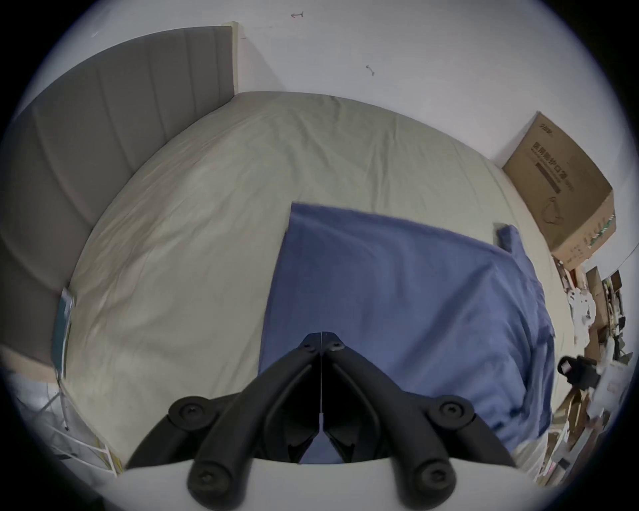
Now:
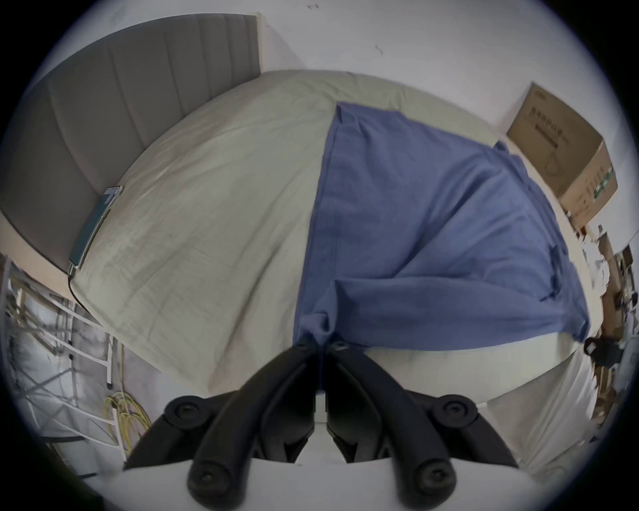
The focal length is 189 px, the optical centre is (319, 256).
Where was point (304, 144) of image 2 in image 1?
[236, 295]
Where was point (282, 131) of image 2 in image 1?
[213, 256]
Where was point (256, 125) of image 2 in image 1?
[188, 233]
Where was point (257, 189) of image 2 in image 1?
[189, 376]
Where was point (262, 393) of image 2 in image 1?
on the gripper
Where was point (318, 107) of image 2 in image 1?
[271, 188]
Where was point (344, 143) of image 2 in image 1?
[288, 289]
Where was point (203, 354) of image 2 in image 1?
out of view
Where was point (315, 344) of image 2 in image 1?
on the gripper
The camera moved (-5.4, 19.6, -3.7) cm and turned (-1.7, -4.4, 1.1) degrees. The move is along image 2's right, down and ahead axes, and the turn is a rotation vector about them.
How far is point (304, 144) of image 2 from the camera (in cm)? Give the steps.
Same point in image 1: (236, 295)
Lens distortion: too large to triangulate
Depth ≈ 23.7 cm
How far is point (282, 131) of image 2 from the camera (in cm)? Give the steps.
Same point in image 1: (213, 256)
Lens distortion: too large to triangulate
Depth ≈ 25.7 cm
